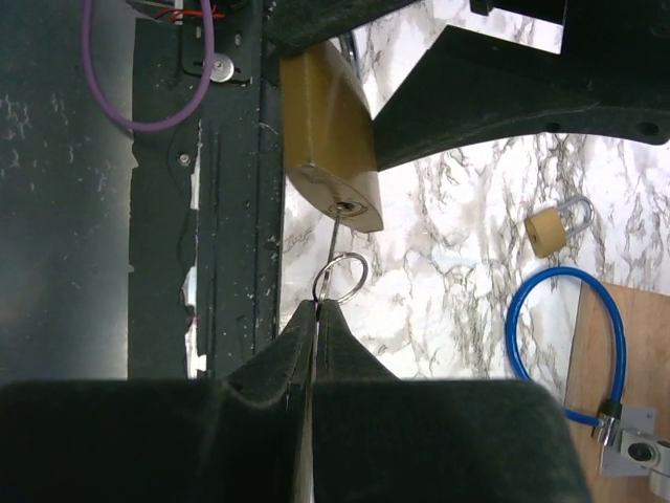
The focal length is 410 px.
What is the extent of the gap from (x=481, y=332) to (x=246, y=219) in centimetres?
32.4

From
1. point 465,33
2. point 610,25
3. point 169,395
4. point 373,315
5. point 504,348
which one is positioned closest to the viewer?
point 169,395

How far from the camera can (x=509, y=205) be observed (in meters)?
0.538

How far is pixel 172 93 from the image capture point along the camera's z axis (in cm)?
40.5

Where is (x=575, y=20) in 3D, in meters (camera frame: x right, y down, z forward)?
(0.083, -0.082, 0.143)

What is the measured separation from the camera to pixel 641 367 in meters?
0.598

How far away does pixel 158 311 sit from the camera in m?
0.404

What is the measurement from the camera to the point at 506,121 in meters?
0.155

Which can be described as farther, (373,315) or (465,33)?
(373,315)

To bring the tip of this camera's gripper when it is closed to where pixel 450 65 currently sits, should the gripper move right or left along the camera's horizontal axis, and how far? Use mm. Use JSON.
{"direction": "right", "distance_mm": 53}

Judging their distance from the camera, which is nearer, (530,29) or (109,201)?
(109,201)

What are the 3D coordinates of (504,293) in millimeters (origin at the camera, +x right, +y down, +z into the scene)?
(217, 52, 536)

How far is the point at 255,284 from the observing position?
0.439 metres

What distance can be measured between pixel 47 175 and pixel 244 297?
0.214 m

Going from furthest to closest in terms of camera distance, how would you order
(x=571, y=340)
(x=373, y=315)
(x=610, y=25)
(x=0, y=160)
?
1. (x=571, y=340)
2. (x=373, y=315)
3. (x=0, y=160)
4. (x=610, y=25)

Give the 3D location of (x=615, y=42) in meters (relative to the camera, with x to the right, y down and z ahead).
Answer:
(0.095, -0.072, 0.139)

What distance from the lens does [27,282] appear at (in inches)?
14.53

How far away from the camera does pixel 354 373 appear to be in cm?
8.1

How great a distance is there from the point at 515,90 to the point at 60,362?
1.398 feet

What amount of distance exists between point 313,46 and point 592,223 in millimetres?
595

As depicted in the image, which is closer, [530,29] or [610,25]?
[610,25]

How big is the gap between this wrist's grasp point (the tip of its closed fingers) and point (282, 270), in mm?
300

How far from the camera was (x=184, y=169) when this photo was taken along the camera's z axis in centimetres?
41.1

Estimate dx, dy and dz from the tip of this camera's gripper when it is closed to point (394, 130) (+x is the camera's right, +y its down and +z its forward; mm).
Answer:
(30, -71, 22)

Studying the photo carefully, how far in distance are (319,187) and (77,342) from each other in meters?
0.368

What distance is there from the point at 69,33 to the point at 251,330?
1.090 feet

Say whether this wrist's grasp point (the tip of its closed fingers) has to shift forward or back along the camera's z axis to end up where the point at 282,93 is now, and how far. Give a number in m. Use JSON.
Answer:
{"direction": "back", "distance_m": 0.034}
